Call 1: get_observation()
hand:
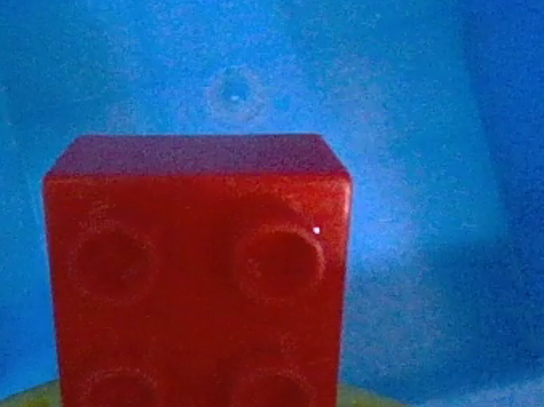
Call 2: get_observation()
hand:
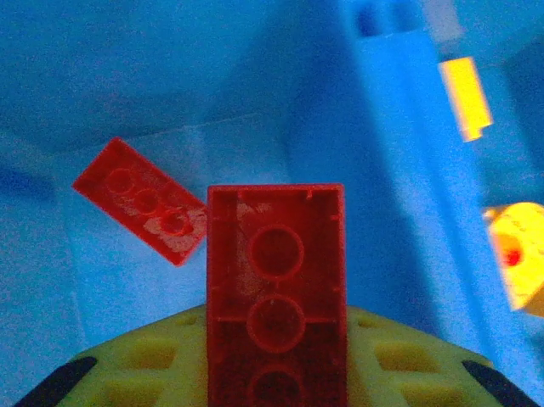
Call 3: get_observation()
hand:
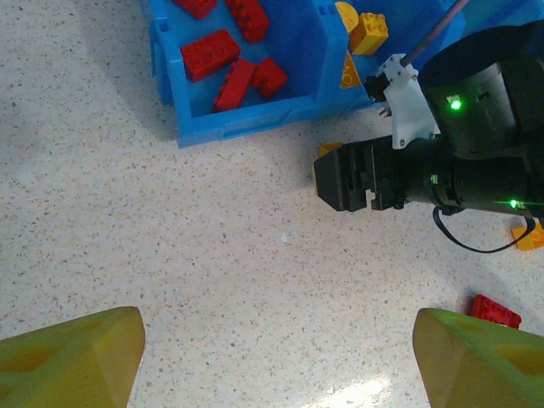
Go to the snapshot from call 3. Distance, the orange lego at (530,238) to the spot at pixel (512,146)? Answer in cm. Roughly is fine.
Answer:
approximately 33 cm
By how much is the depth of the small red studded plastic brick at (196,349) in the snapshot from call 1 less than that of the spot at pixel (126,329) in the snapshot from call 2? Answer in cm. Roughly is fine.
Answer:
11 cm
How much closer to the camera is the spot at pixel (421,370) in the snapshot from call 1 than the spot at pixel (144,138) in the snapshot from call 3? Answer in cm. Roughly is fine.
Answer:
17 cm
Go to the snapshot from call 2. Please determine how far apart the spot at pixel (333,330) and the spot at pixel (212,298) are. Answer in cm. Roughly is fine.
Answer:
approximately 3 cm
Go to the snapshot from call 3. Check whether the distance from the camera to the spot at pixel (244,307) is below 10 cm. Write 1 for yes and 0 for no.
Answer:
0
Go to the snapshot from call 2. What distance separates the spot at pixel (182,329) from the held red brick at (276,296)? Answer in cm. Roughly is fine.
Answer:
approximately 2 cm
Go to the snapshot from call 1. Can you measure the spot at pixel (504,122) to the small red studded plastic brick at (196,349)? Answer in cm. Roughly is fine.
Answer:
approximately 12 cm
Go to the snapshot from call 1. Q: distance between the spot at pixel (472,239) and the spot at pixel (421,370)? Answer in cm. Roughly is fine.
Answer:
approximately 4 cm
